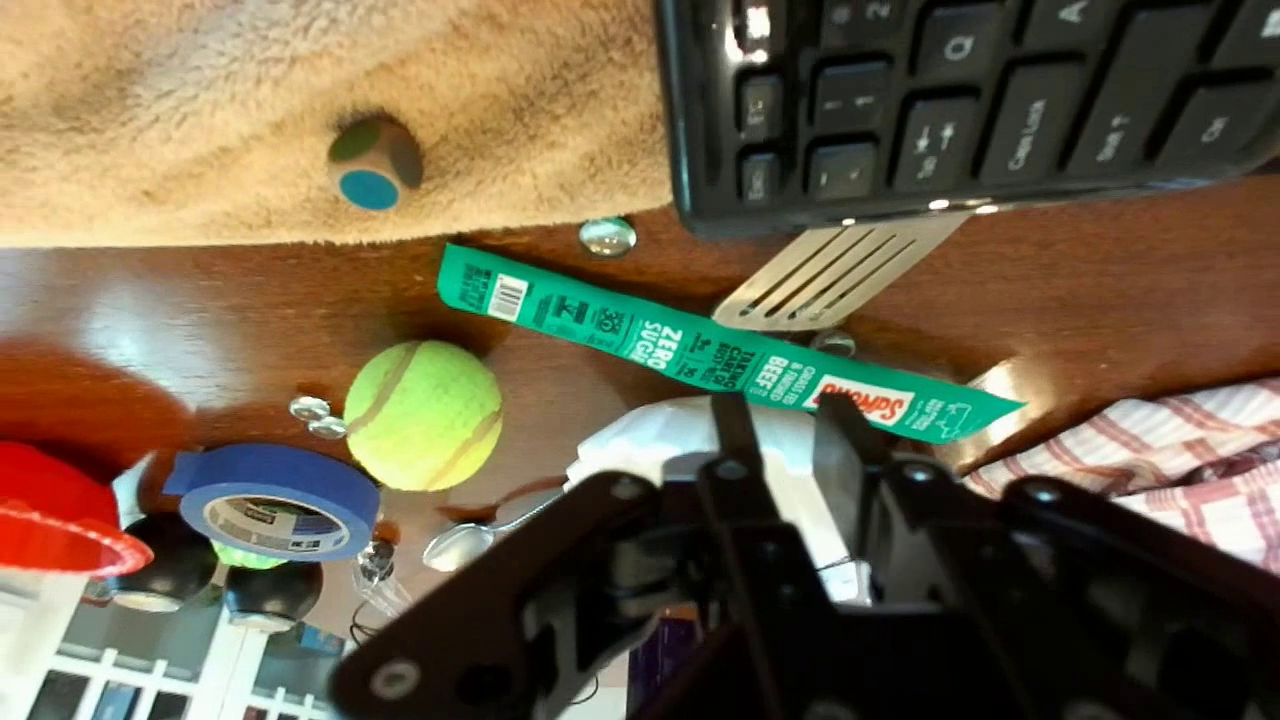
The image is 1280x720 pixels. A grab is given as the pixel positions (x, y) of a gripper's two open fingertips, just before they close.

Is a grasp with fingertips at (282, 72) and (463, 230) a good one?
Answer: No

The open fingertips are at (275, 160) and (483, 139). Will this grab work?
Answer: Yes

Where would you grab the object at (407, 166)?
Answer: [[289, 167], [471, 137]]

